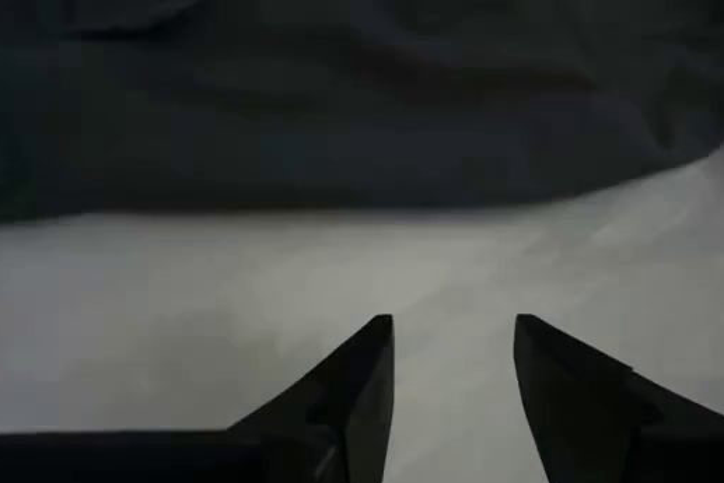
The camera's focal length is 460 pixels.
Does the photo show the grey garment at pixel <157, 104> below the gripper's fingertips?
no

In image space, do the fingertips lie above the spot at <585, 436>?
yes

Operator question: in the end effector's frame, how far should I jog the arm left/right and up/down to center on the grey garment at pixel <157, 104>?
left 0.113 meters, then up 0.051 meters

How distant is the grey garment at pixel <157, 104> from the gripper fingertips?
0.153 meters

